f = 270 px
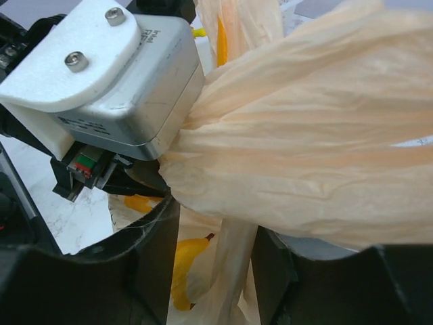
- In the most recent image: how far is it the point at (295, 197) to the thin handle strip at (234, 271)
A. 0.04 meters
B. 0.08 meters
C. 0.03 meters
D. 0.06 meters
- D
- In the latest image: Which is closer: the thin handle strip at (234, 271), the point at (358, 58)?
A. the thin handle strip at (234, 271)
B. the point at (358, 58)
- B
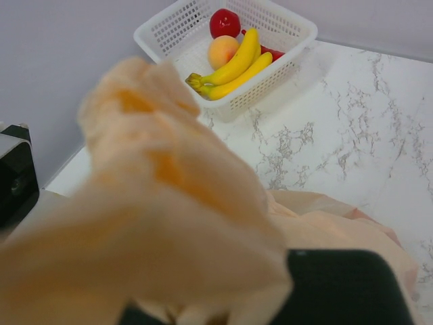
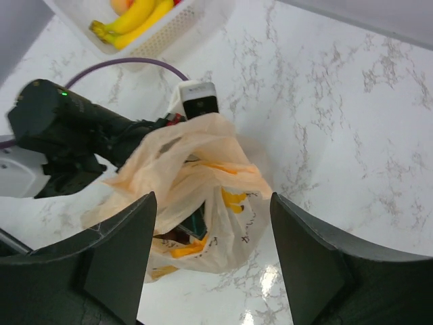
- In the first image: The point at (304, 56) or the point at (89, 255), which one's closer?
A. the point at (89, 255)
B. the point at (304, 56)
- A
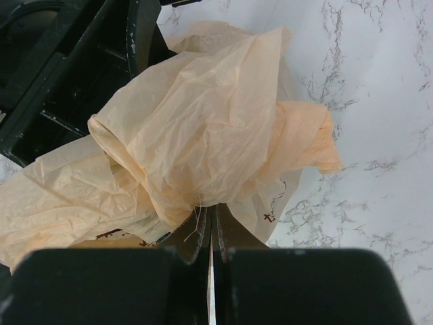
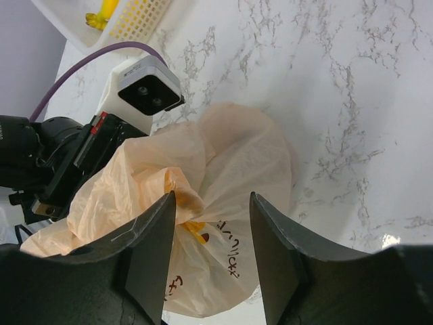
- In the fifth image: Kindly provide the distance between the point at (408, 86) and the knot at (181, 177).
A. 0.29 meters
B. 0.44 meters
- A
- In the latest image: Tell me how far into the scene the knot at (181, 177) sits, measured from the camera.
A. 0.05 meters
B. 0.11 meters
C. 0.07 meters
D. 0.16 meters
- D
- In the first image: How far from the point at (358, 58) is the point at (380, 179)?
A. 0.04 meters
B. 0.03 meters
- A
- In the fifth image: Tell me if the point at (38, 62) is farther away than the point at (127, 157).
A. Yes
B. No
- A
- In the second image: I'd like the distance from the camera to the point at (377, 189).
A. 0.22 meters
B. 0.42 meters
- B
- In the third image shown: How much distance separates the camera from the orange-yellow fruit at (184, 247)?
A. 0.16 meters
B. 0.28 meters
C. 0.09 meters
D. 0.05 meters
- B
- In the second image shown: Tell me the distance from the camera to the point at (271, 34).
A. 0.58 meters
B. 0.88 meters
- A
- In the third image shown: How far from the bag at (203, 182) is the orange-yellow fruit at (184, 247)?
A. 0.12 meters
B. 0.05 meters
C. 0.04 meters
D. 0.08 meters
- D
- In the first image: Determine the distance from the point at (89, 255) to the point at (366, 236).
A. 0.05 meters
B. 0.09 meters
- B
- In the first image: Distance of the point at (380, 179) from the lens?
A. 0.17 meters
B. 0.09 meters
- B
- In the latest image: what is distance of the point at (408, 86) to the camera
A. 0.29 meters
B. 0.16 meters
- A
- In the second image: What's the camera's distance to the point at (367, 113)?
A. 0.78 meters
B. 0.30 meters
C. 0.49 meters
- C
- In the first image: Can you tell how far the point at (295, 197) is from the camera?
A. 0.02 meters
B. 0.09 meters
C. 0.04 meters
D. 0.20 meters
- B
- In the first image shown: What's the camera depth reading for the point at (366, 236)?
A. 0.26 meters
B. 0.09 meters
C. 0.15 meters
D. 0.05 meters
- B
